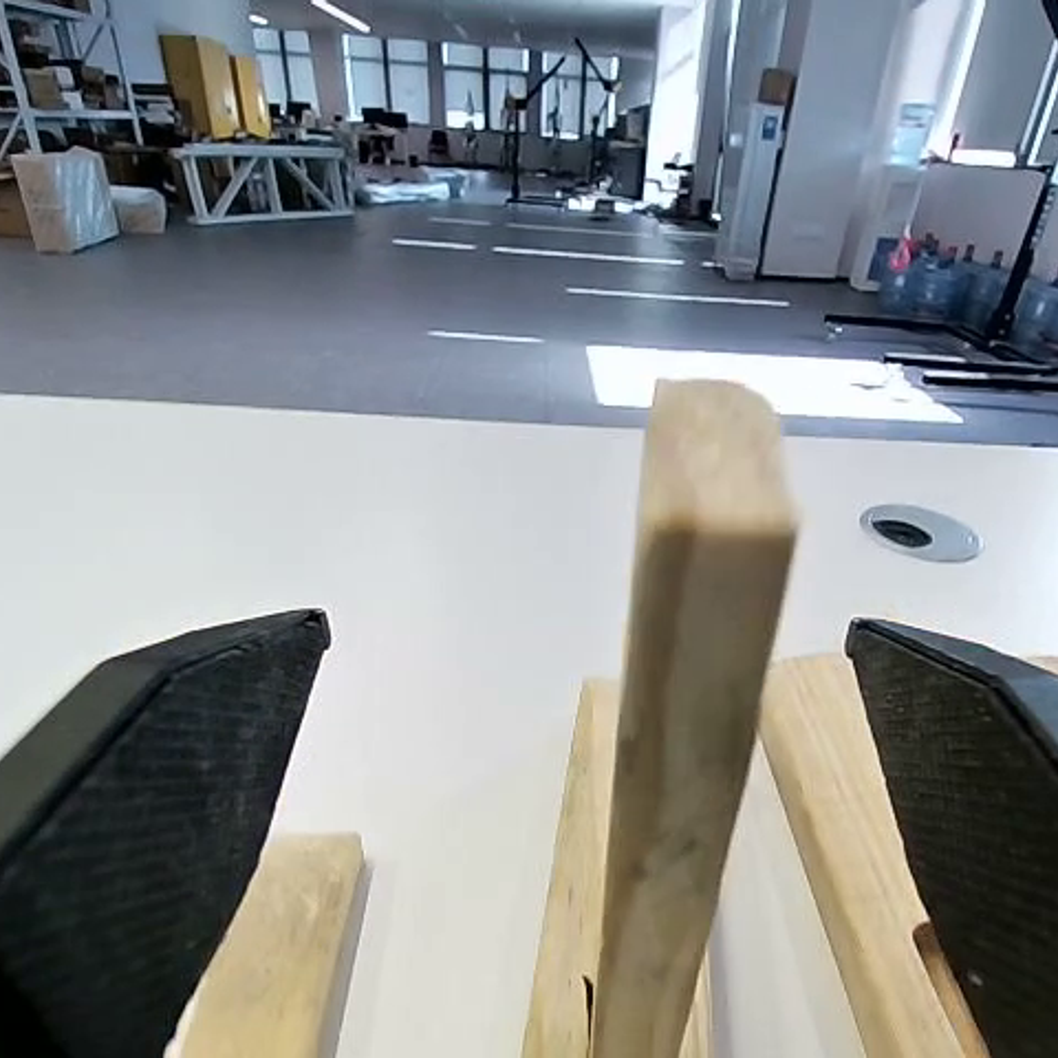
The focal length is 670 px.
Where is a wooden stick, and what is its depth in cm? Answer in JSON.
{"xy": [715, 501], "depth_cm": 4.9}
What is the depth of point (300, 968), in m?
0.144
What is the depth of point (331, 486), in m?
0.352
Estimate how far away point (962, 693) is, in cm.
7.1
